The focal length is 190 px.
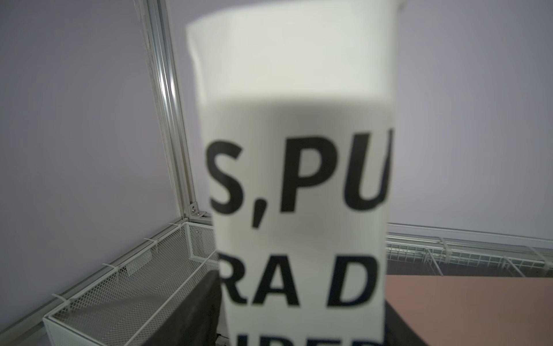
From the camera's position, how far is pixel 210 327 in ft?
0.26

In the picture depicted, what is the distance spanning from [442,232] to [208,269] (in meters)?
0.53

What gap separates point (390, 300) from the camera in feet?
0.77

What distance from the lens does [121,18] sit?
0.38 meters

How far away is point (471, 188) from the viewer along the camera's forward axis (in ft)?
1.10

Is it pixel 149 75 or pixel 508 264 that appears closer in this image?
pixel 508 264

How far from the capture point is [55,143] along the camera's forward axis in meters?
0.30

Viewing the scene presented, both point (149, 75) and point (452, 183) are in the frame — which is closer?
point (452, 183)

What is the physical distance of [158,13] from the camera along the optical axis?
421 mm

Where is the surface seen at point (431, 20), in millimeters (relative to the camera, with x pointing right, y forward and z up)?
(234, 299, 216)

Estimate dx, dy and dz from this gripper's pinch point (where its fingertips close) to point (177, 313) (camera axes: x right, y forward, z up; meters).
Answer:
(-0.034, -0.028, 0.006)

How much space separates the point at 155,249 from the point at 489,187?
65.1 cm

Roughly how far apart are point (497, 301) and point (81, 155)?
619mm

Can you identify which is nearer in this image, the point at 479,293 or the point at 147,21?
the point at 479,293

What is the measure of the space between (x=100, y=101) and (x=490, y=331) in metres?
0.62

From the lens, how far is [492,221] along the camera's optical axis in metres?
0.34

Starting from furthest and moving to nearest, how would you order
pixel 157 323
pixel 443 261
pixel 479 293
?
1. pixel 443 261
2. pixel 157 323
3. pixel 479 293

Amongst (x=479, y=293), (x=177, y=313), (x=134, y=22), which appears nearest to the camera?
(x=177, y=313)

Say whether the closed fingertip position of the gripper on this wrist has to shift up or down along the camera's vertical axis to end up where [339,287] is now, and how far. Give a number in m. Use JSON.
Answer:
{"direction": "up", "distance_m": 0.023}

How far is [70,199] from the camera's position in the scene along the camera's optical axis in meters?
0.32

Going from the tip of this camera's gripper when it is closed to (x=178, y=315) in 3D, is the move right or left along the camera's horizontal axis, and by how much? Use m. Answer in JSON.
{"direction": "left", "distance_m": 0.033}

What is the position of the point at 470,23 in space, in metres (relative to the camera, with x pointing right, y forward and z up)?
(0.283, 0.286, 0.203)

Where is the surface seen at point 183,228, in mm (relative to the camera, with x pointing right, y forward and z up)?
(-250, 503, -142)

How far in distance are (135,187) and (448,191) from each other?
61.4cm

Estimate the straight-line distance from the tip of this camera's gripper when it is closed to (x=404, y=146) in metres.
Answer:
0.35

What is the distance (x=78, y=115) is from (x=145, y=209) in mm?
206

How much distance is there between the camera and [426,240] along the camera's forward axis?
1.190 feet
